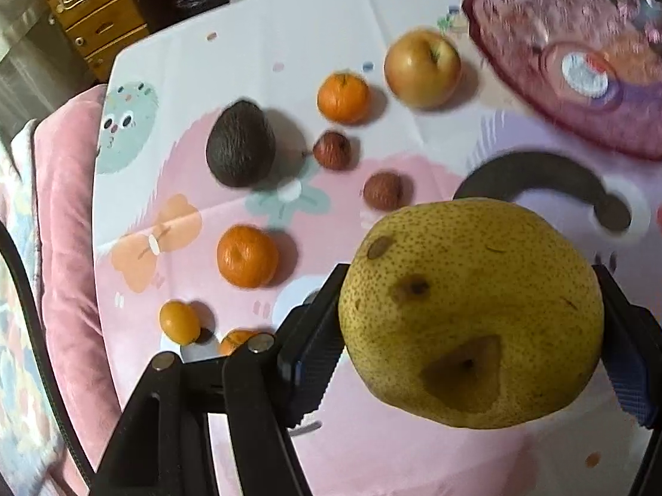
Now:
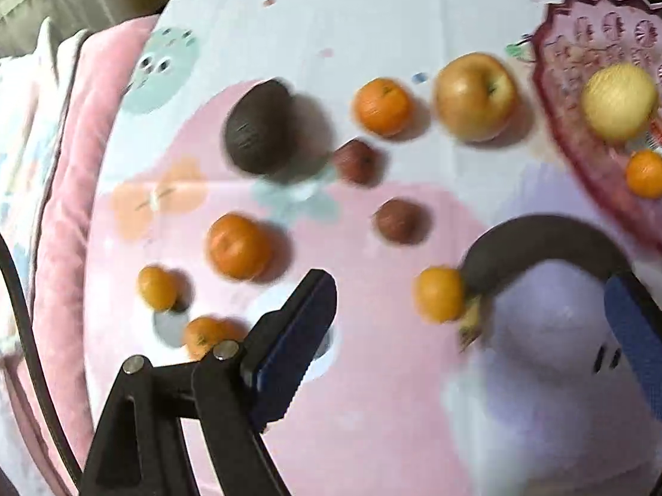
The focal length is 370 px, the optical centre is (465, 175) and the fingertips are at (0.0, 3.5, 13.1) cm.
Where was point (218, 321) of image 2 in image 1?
[246, 330]
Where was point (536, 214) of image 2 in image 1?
[504, 154]
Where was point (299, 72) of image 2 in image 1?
[259, 89]
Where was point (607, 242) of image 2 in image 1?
[573, 163]
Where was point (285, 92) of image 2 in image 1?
[254, 108]
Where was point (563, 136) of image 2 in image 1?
[511, 82]
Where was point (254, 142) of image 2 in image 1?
[238, 156]
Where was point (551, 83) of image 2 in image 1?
[489, 40]
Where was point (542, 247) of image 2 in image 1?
[516, 182]
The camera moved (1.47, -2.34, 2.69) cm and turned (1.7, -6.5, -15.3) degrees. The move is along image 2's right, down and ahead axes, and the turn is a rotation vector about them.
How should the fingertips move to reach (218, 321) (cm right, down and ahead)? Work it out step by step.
Same point in image 1: (246, 330)
Lens distortion: too large to triangulate
Depth by eye ≈ 18.8 cm
Right of the camera ≈ -16.2 cm
Down from the camera ≈ 9.6 cm
Offset = (right, down, depth) - fingertips = (-16.2, 9.6, 18.8) - (0.0, 3.5, 13.1) = (-16.2, 6.1, 5.7) cm
Between the fingers? no
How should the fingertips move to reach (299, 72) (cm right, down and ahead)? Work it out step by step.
Same point in image 1: (259, 89)
Lens distortion: too large to triangulate
Depth by eye ≈ 29.5 cm
Right of the camera ≈ -14.7 cm
Down from the camera ≈ -9.1 cm
Offset = (right, down, depth) - fingertips = (-14.7, -9.1, 29.5) - (0.0, 3.5, 13.1) = (-14.7, -12.6, 16.4) cm
Between the fingers? no
